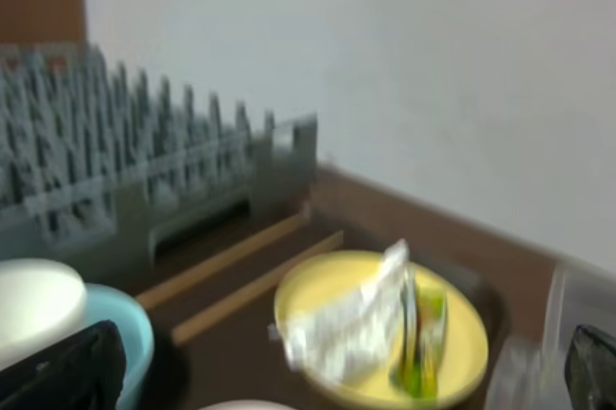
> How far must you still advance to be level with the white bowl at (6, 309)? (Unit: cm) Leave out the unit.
12.4
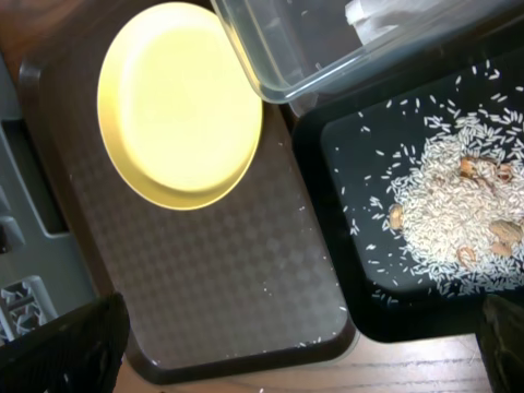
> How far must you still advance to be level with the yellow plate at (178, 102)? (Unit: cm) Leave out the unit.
27.5
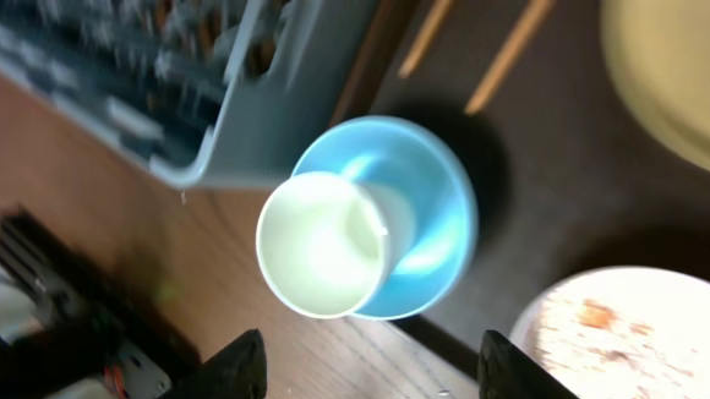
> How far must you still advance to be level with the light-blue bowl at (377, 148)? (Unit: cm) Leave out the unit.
18.3
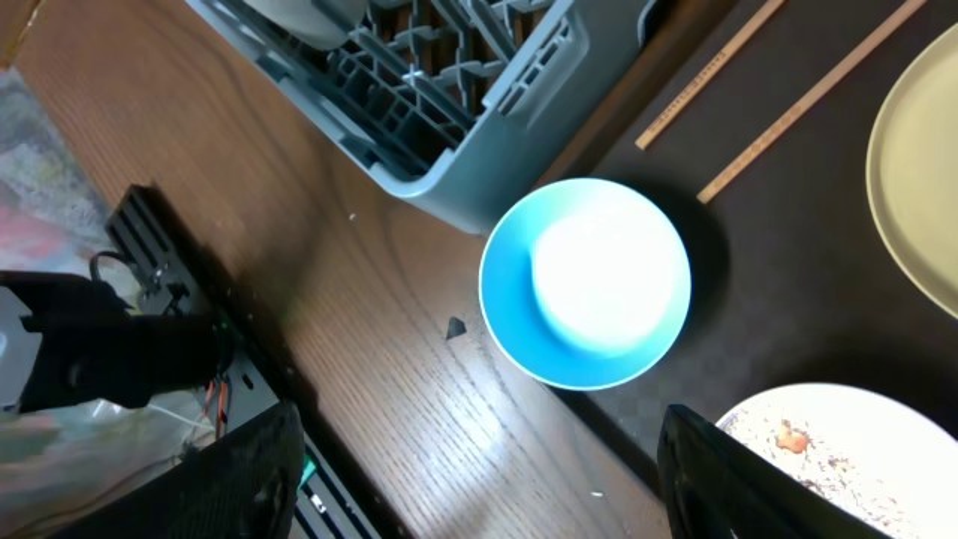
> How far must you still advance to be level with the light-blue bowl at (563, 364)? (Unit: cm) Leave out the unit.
17.4
